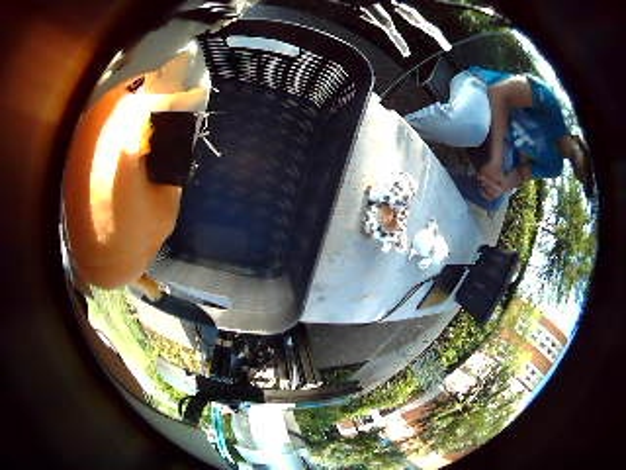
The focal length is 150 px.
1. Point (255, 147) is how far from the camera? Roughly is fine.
Close to 218mm.
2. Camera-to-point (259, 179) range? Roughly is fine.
The depth is 232mm.
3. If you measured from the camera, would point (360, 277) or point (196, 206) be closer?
point (196, 206)
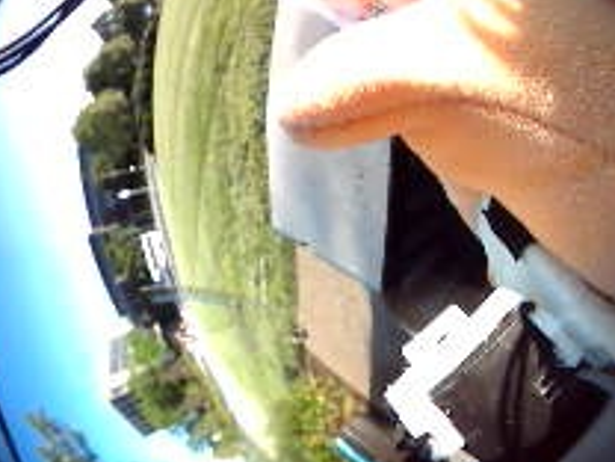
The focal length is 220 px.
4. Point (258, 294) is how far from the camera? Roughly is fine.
Close to 2447mm.
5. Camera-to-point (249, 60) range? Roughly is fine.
The depth is 1461mm.
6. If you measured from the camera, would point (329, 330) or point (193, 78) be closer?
point (329, 330)
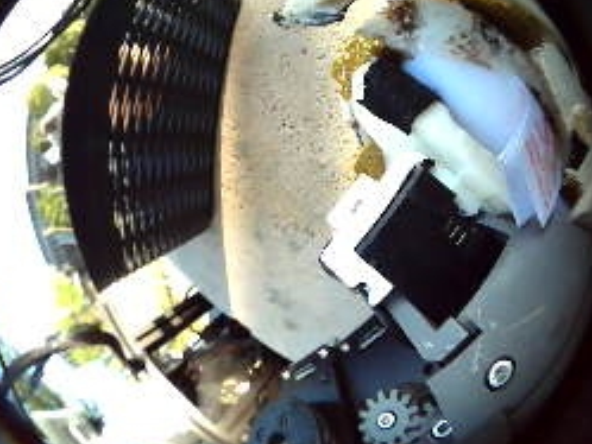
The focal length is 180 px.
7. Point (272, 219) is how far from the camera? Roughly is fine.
Close to 171mm.
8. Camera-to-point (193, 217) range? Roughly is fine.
The depth is 171mm.
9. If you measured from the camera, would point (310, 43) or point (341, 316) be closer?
point (310, 43)
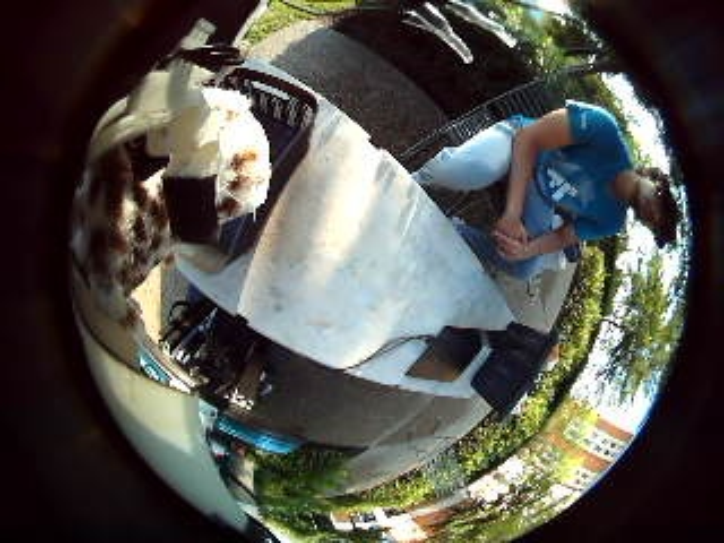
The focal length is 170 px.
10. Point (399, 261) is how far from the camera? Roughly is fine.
Close to 473mm.
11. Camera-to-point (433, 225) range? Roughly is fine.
The depth is 497mm.
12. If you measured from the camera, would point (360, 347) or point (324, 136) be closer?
point (324, 136)
